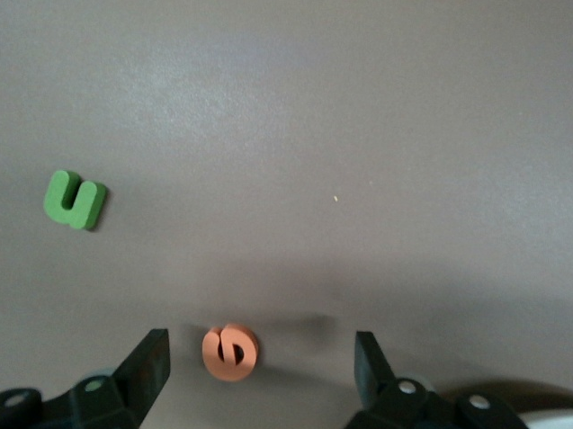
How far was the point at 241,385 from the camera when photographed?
17.0 centimetres

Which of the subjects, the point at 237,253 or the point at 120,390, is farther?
the point at 237,253

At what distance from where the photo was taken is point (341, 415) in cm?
16.8

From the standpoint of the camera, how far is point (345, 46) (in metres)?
0.164

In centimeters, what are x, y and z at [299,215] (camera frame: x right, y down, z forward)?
(0.6, 0.0, 16.7)

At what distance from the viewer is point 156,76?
0.552ft

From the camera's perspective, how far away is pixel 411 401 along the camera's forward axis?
0.101 metres

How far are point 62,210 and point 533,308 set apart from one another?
0.746 ft

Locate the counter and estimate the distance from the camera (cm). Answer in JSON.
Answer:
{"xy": [358, 134], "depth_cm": 16.4}

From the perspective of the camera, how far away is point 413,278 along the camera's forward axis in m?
0.165

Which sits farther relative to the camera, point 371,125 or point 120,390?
point 371,125

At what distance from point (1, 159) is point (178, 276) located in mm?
107

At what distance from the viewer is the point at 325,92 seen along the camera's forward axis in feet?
0.540

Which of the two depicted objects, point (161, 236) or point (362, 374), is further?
point (161, 236)

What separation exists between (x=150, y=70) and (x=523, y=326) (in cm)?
21.7

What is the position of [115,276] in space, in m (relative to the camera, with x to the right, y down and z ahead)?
(-0.085, 0.031, 0.172)

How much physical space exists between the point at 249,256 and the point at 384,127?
89 mm

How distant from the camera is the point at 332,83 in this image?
164mm
